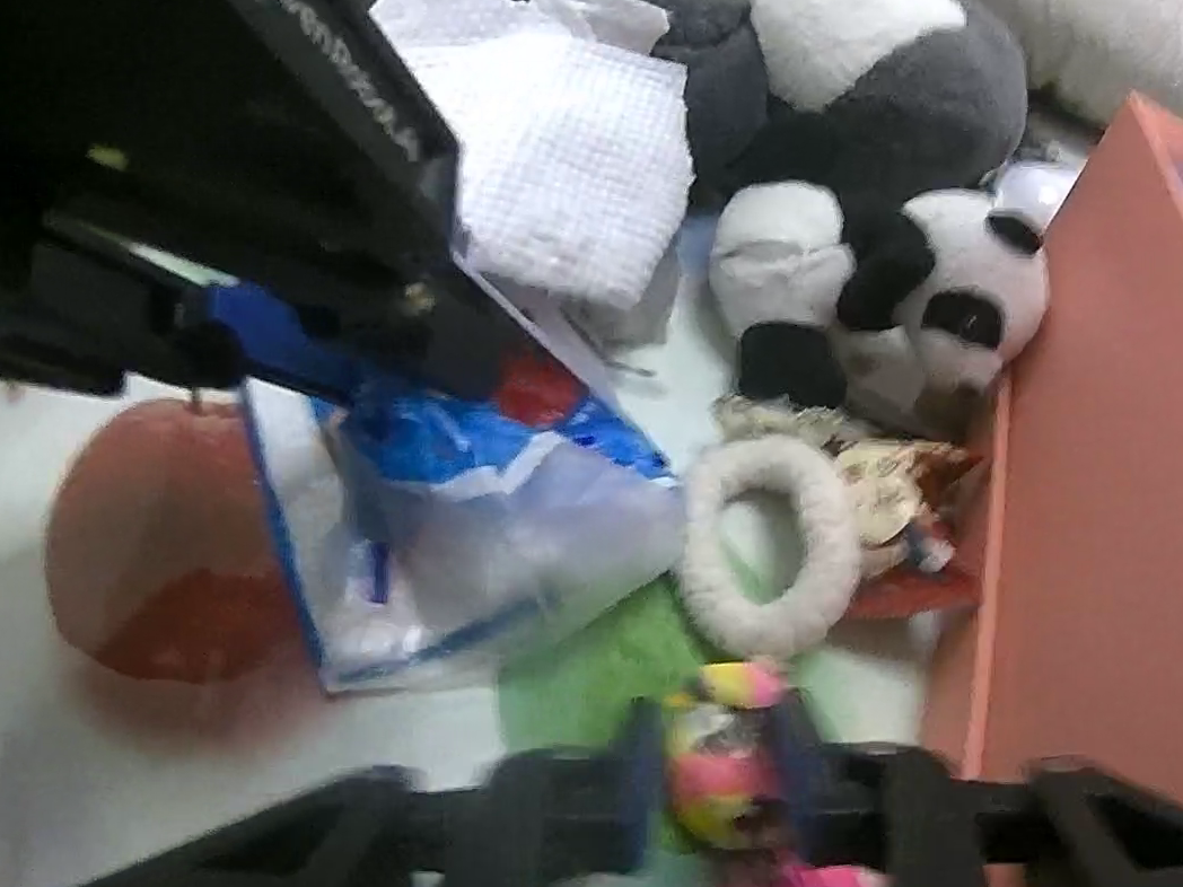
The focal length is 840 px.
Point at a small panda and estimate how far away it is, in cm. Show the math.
Pixel: (888, 315)
Edge pixels: (718, 301), (1042, 316)
Span in the image = sqrt((1042 - 718)**2 + (316 - 301)**2) = 324 px
True span ~ 10.2 cm
Distance from the camera = focal length * true span / span in the image = 840 * 10.2 / 324 = 26.4 cm
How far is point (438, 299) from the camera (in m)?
0.122
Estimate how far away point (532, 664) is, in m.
0.190
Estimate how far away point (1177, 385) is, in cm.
15.5
